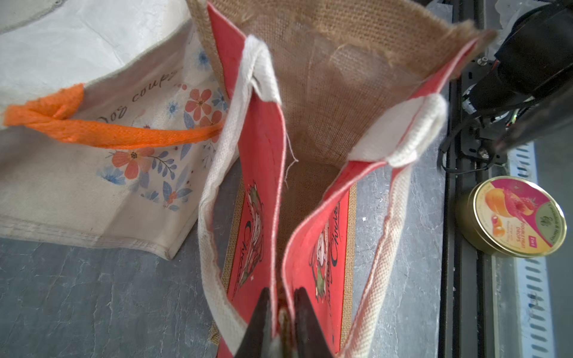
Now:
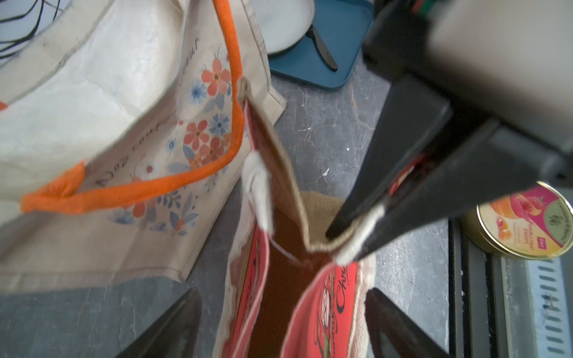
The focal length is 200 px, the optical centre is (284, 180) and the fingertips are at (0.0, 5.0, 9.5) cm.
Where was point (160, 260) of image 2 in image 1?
[147, 232]
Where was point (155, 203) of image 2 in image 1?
[150, 168]
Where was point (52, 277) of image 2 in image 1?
[28, 226]
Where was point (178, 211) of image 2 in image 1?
[171, 183]
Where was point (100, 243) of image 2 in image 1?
[86, 198]
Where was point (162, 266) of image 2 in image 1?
[149, 240]
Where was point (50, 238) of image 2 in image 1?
[30, 180]
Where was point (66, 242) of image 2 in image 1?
[48, 189]
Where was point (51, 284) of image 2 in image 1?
[26, 232]
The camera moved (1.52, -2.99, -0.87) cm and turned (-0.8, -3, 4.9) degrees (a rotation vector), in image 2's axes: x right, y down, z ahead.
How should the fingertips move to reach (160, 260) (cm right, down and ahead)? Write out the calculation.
Match in image 1: (147, 232)
Lens distortion: small, but non-square pixels can throw off triangulation
Estimated depth ~ 27.7 cm
Right of the camera ~ -17.2 cm
Down from the camera ~ 10.3 cm
From the fingertips = (right, down, depth) - fingertips = (-17.2, 10.3, 27.7) - (0.0, 5.0, 9.5) = (-17.2, 5.3, 18.2) cm
Between the fingers? no
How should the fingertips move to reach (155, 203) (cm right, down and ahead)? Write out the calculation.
Match in image 1: (150, 168)
Lens distortion: small, but non-square pixels can throw off triangulation
Estimated depth ~ 24.4 cm
Right of the camera ~ -15.7 cm
Down from the camera ~ 2.5 cm
From the fingertips = (right, down, depth) - fingertips = (-15.7, 2.5, 24.4) - (0.0, 5.0, 9.5) = (-15.7, -2.5, 14.9) cm
Between the fingers? no
